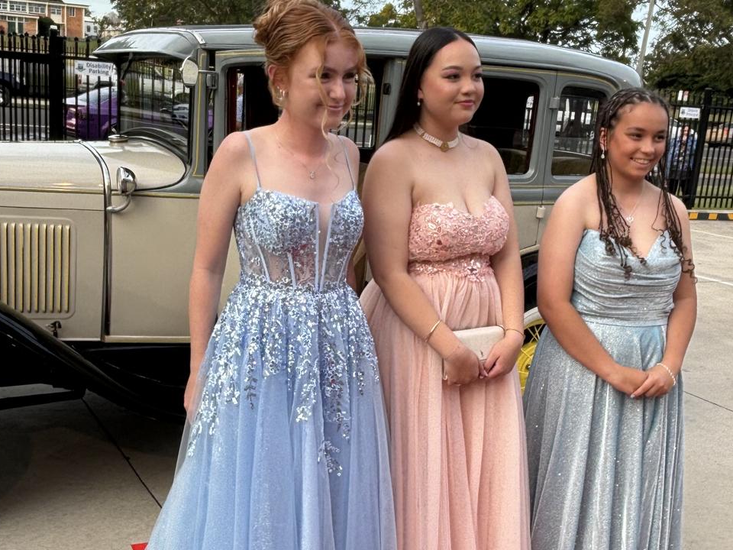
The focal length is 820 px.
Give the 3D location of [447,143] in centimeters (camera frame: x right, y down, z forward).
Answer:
(23, -38, 238)

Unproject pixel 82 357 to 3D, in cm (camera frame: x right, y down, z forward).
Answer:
(-109, 32, 316)

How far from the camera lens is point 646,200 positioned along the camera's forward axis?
2521 mm

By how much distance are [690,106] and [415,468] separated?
13.4 m

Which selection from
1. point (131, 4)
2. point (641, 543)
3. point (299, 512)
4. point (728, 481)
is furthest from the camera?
point (131, 4)

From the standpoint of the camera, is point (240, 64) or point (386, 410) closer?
point (386, 410)

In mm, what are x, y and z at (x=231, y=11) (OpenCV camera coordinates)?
(-4032, -7892, 24535)

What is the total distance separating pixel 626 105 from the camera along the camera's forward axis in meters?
2.40

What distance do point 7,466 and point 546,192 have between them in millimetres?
2797

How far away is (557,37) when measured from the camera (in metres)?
27.8

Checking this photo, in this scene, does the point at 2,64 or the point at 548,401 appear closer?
the point at 548,401

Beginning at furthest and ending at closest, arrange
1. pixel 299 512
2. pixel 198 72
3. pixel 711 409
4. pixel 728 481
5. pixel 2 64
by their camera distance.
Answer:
pixel 2 64 → pixel 711 409 → pixel 728 481 → pixel 198 72 → pixel 299 512

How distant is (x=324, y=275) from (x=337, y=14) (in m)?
0.67

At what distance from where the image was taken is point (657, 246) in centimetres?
245

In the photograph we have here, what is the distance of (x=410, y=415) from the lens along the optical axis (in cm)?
231

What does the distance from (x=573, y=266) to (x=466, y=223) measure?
41 cm

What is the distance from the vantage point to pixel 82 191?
11.4ft

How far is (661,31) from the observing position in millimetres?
39893

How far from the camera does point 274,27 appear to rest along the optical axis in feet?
6.61

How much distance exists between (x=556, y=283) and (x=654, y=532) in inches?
31.9

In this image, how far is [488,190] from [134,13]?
1075 inches

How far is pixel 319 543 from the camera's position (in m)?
2.00

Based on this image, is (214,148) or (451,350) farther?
(214,148)
